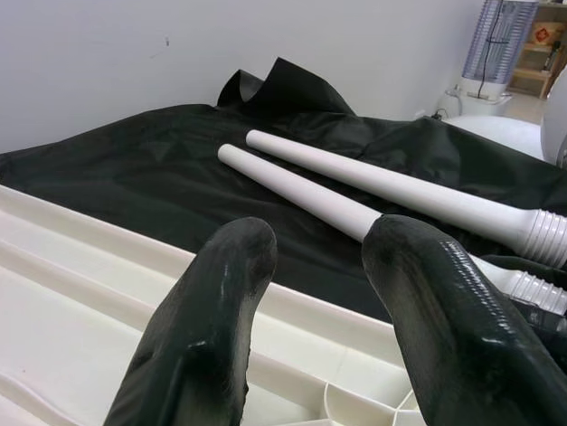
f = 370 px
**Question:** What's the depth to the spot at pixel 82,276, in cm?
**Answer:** About 29.3 cm from the camera.

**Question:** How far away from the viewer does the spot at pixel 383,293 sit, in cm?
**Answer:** Maybe 8.8 cm.

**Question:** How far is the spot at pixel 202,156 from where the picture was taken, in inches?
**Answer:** I'd say 20.9 in.

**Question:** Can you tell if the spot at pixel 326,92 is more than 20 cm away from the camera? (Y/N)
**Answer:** Y

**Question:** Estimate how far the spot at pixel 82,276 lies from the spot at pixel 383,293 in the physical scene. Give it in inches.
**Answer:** 10.9 in

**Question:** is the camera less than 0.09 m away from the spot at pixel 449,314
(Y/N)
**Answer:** Y

